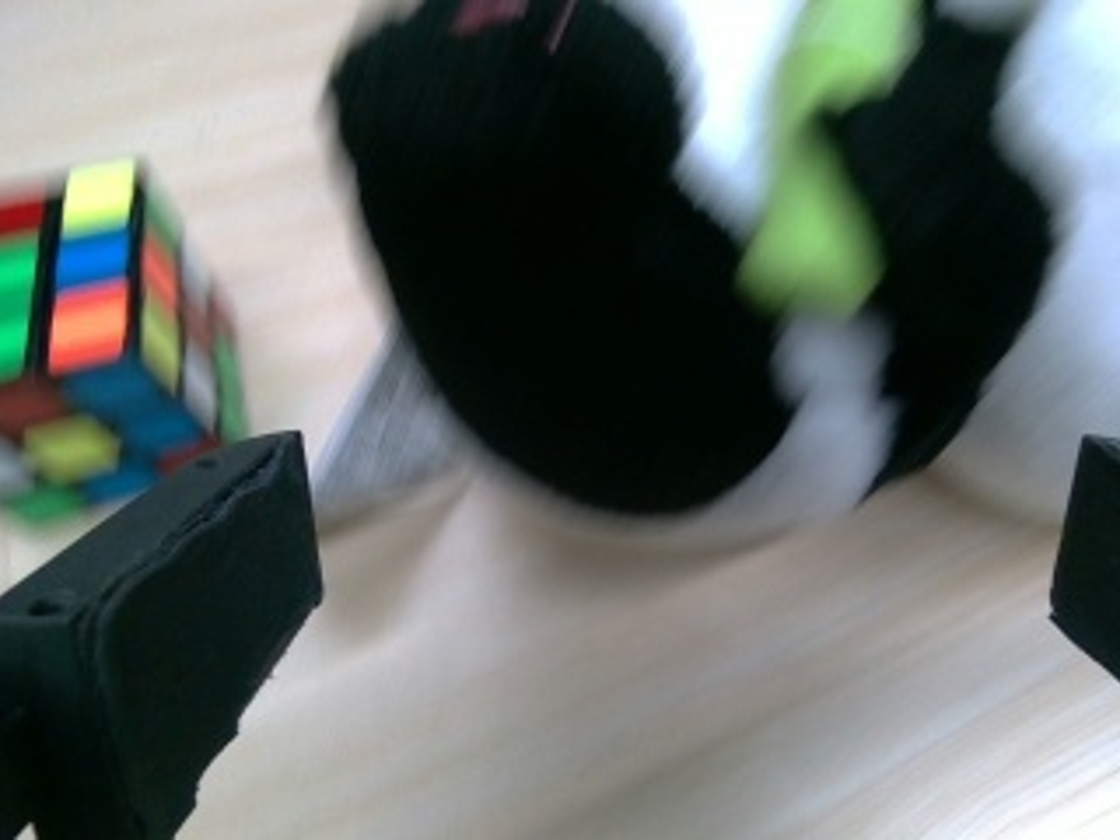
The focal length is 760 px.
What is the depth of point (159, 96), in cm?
27.8
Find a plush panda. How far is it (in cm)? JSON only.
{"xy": [701, 390], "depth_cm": 11.6}
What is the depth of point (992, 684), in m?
0.175
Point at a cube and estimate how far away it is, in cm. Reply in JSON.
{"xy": [57, 369], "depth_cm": 14.9}
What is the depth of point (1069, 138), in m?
0.124
